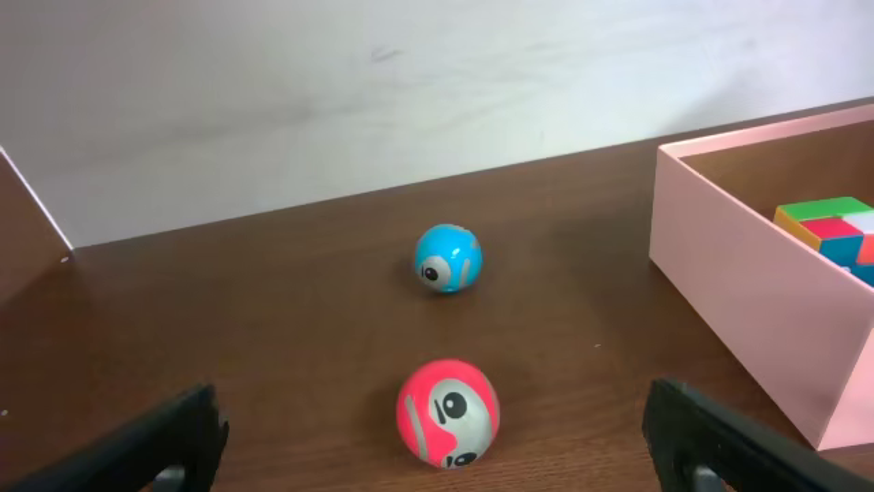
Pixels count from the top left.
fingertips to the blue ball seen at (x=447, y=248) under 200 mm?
nope
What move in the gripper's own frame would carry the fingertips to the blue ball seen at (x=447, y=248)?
right by 0.7 cm, down by 9.1 cm, forward by 26.1 cm
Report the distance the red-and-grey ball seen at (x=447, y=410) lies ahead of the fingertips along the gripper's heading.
9.6 cm
